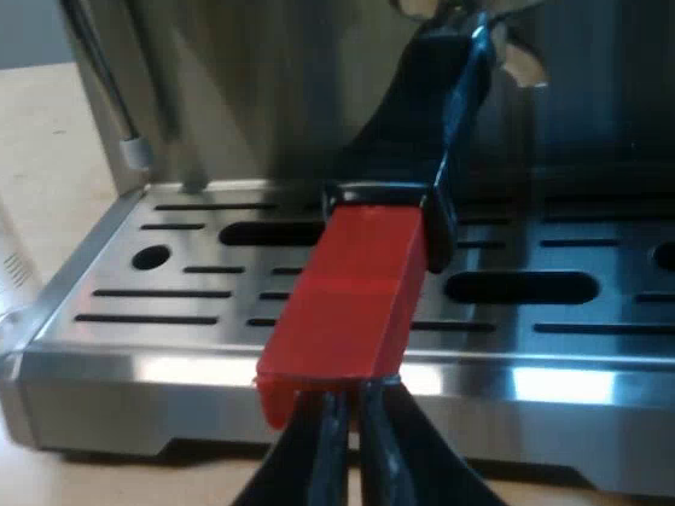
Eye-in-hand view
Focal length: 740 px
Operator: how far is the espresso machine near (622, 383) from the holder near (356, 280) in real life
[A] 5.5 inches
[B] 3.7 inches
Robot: A
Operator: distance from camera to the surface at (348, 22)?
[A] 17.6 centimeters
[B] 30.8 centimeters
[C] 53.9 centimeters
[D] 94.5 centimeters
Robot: B
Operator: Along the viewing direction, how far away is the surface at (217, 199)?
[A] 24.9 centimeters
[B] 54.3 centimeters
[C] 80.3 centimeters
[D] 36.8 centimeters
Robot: D
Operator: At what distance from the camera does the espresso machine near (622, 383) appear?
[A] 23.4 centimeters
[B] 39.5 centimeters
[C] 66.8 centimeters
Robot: A
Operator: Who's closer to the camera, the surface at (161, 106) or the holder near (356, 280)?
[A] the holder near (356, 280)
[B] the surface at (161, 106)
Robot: A
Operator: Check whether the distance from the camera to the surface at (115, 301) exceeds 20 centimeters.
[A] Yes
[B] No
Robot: A
